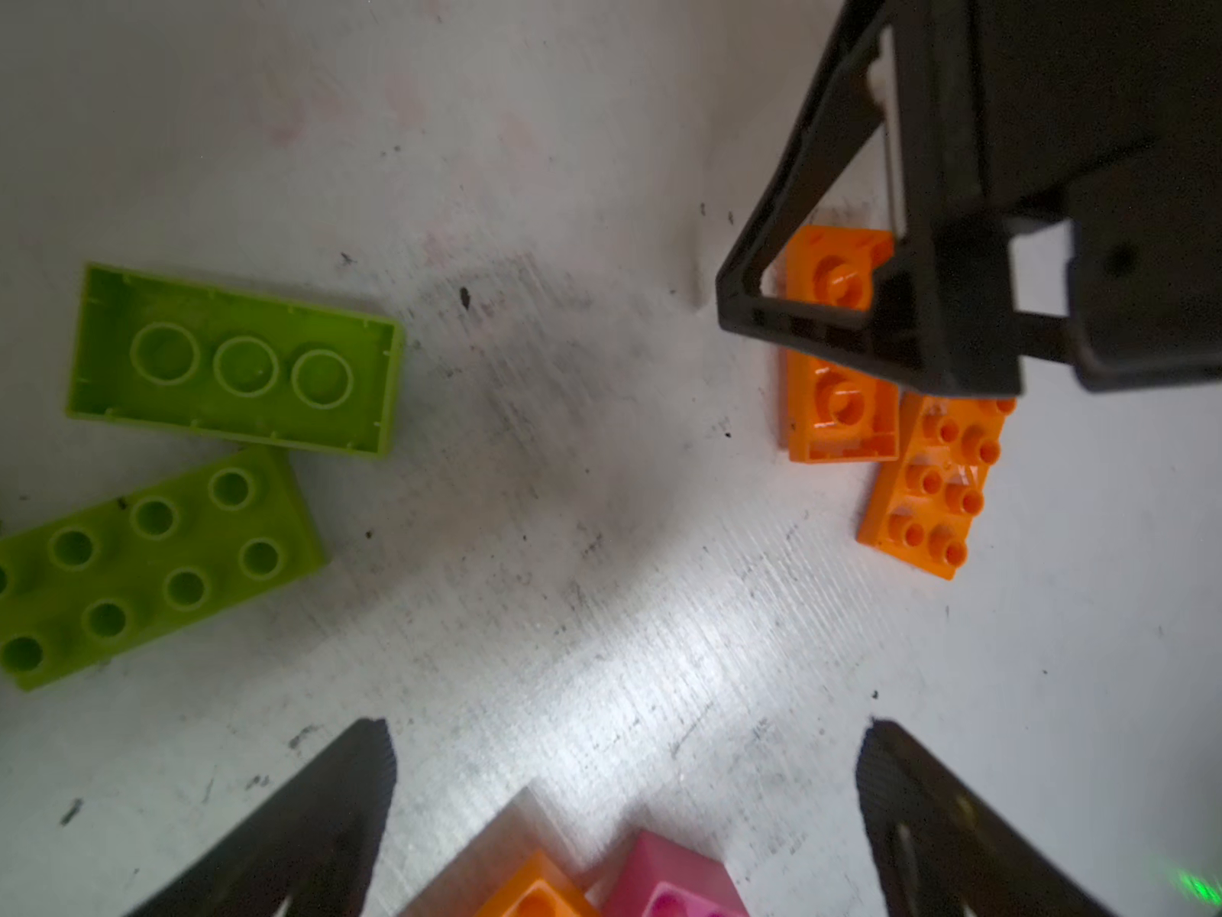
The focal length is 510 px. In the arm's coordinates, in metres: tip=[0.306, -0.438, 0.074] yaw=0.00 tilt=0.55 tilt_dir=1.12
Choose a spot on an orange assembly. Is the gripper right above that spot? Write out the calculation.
Orange assembly: pixel (840, 403)
Going straight down, the gripper lands at: (578, 651)
Gap right in the picture ≈ 0.076 m
Gap up in the picture ≈ 0.067 m
Picture right, in the arm's axes = (cos(yaw), sin(yaw)) = (cos(0.00), sin(0.00)) = (1.000, 0.000)
Picture up, in the arm's axes = (-sin(yaw), cos(yaw)) = (0.000, 1.000)
Move = gap right * picture right + gap up * picture up = 0.076 * (1.000, 0.000) + 0.067 * (0.000, 1.000) = (0.076, 0.067) m
New position = tip + move = (0.306, -0.438) + (0.076, 0.067) = (0.382, -0.371) m
Distance to move = sqrt(0.076^2 + 0.067^2) = 0.101 m
Lined up (within 0.02 m)? 0.101 >= 0.02, so no
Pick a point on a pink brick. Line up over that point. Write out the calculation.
Pink brick: pixel (672, 883)
Going straight down, the gripper lands at: (578, 651)
Gap right in the picture ≈ 0.022 m
Gap up in the picture ≈ -0.054 m
Picture right, in the arm's axes = (cos(yaw), sin(yaw)) = (cos(0.00), sin(0.00)) = (1.000, 0.000)
Picture up, in the arm's axes = (-sin(yaw), cos(yaw)) = (0.000, 1.000)
Move = gap right * picture right + gap up * picture up = 0.022 * (1.000, 0.000) + (-0.054) * (0.000, 1.000) = (0.022, -0.054) m
New position = tip + move = (0.306, -0.438) + (0.022, -0.054) = (0.328, -0.492) m
Distance to move = sqrt(0.022^2 + (-0.054)^2) = 0.058 m
Lined up to begin with (within 0.02 m)? 0.058 >= 0.02, so no
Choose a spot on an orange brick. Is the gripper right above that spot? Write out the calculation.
Orange brick: pixel (927, 501)
Going straight down, the gripper lands at: (578, 651)
Gap right in the picture ≈ 0.108 m
Gap up in the picture ≈ 0.039 m
Picture right, in the arm's axes = (cos(yaw), sin(yaw)) = (cos(0.00), sin(0.00)) = (1.000, 0.000)
Picture up, in the arm's axes = (-sin(yaw), cos(yaw)) = (0.000, 1.000)
Move = gap right * picture right + gap up * picture up = 0.108 * (1.000, 0.000) + 0.039 * (0.000, 1.000) = (0.108, 0.039) m
New position = tip + move = (0.306, -0.438) + (0.108, 0.039) = (0.414, -0.399) m
Distance to move = sqrt(0.108^2 + 0.039^2) = 0.115 m
Lined up (within 0.02 m)? 0.115 >= 0.02, so no
